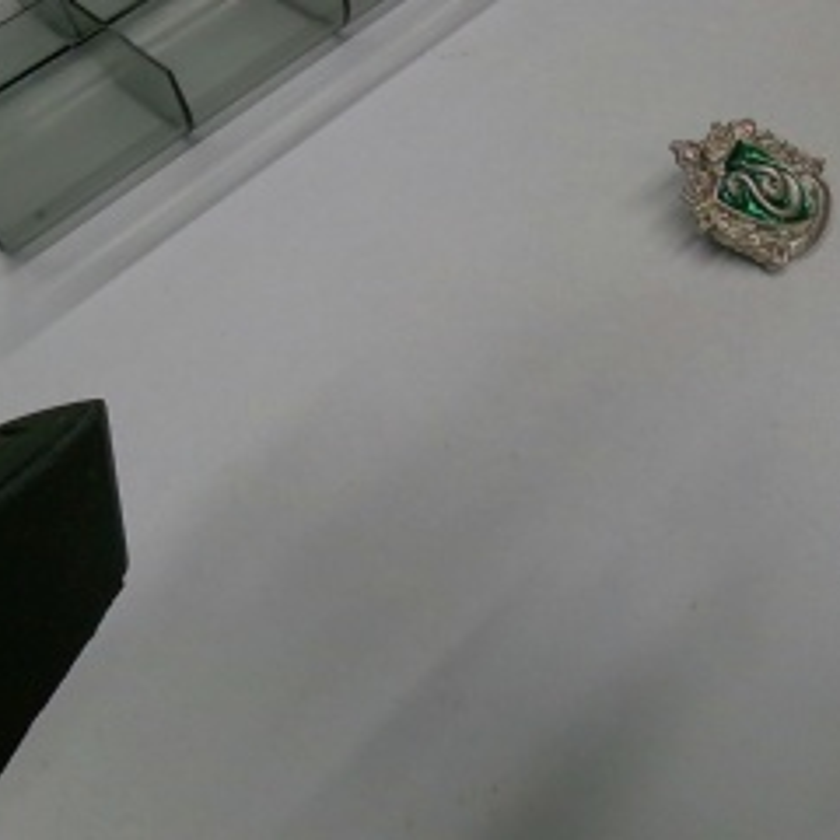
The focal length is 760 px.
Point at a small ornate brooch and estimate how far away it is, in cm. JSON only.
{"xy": [757, 197], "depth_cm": 17.6}
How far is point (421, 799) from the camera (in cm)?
13.2
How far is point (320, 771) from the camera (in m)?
0.14
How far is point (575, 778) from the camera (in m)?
0.13
